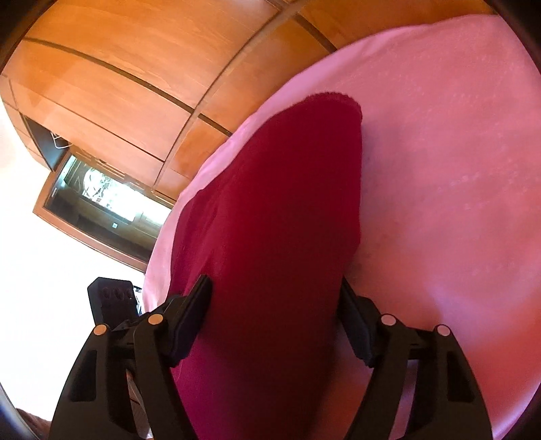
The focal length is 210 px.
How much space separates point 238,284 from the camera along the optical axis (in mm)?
98

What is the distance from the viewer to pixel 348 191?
116 millimetres

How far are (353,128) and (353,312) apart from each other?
0.118 metres

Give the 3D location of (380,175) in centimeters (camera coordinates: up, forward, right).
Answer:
(3.7, 13.6, 8.0)

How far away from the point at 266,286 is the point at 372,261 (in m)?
0.069

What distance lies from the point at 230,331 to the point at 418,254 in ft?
0.355

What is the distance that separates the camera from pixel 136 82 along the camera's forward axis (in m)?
0.373

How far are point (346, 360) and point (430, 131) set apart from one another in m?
0.163

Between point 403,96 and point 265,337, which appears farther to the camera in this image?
point 403,96

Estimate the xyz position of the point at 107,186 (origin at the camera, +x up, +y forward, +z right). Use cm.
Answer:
(67.8, 270.6, -277.6)

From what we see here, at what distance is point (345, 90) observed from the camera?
21.1 centimetres

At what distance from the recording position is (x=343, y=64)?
237 millimetres

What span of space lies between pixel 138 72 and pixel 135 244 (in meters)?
3.576

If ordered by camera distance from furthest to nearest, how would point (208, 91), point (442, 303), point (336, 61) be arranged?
point (208, 91) → point (336, 61) → point (442, 303)

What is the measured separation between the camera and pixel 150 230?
3216 millimetres

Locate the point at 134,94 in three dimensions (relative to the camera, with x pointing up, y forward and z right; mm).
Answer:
(379, 417, -393)

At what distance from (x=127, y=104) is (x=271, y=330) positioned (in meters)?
0.717

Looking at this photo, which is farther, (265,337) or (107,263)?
(107,263)

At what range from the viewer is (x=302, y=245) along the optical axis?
0.337 feet

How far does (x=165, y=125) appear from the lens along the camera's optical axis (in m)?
0.554

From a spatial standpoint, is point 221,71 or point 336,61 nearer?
point 336,61

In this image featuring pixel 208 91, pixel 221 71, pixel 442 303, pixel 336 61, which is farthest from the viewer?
pixel 208 91

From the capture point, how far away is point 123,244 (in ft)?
9.727
